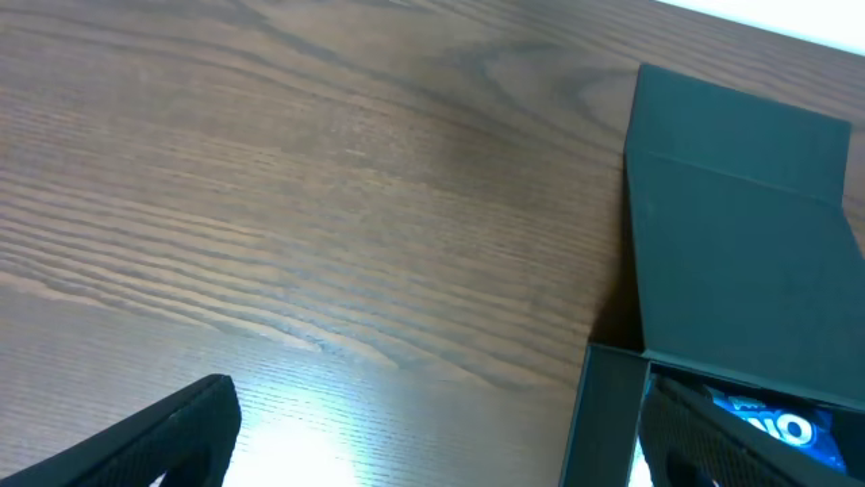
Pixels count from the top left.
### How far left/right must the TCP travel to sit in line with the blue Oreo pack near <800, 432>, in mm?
Approximately 259 millimeters right.

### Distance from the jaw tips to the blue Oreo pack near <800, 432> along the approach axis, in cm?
Around 14.8 centimeters to go.

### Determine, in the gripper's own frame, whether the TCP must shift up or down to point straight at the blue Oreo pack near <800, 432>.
Go down.

